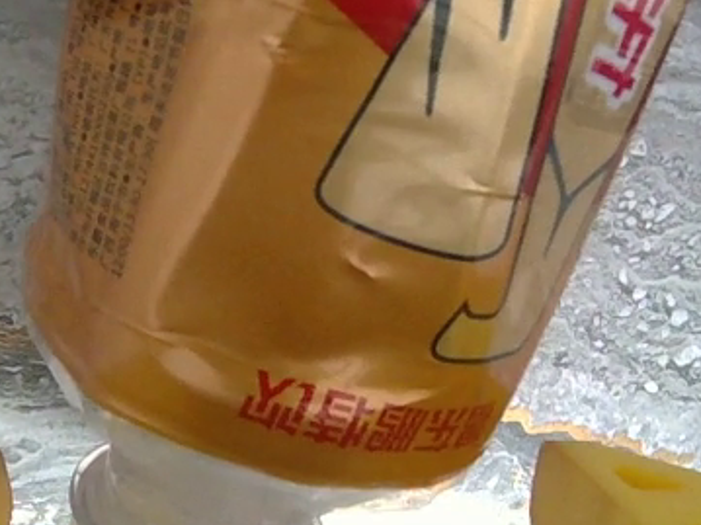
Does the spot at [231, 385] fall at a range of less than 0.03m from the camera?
no
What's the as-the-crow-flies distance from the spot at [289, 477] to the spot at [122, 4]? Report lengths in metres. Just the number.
0.047
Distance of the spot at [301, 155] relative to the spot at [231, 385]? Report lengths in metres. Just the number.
0.022
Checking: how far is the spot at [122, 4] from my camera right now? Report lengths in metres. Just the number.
0.066
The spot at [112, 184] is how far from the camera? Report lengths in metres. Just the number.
0.069
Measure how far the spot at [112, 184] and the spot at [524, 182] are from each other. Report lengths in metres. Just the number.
0.038
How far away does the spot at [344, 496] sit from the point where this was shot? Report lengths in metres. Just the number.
0.078
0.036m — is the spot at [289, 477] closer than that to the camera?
no
